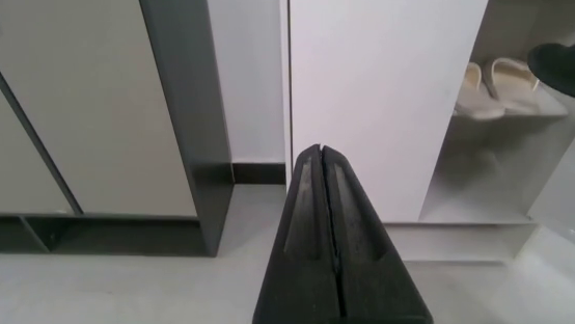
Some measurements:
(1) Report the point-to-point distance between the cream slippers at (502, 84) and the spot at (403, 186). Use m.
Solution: roughly 0.255 metres
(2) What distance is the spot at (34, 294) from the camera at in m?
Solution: 0.691 metres from the camera.
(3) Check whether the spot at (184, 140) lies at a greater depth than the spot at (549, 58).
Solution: Yes
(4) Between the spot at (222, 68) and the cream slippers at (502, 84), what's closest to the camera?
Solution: Going with the cream slippers at (502, 84).
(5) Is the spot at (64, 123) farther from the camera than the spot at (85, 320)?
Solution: No
